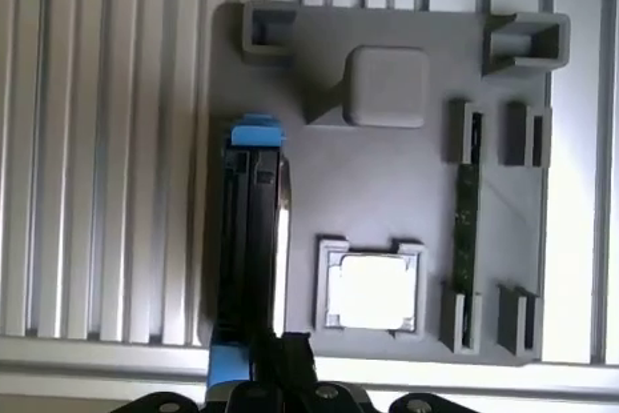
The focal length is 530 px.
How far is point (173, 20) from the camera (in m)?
0.331
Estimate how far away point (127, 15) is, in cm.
33.2
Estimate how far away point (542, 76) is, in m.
0.318
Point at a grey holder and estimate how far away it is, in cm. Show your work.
Pixel: (526, 43)
Endpoints: (525, 13), (525, 75)
Size in pixels = 75 - 13 = 62 px
True size ≈ 3.3 cm
Distance from the camera = focal length × true size / size in pixels = 530 × 3.3 / 62 = 28.2 cm
